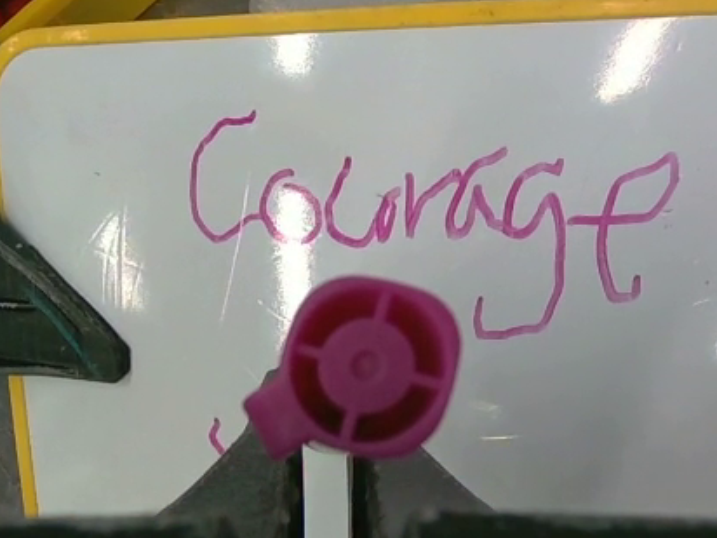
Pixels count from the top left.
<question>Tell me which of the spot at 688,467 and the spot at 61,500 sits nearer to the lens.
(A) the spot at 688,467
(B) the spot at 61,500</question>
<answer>A</answer>
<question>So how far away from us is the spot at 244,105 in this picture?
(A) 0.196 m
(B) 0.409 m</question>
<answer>A</answer>
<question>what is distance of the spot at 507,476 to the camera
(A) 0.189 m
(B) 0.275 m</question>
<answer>A</answer>
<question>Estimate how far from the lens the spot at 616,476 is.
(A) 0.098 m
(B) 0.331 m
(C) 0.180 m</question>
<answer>C</answer>
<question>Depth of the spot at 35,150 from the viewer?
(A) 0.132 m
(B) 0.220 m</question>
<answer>B</answer>
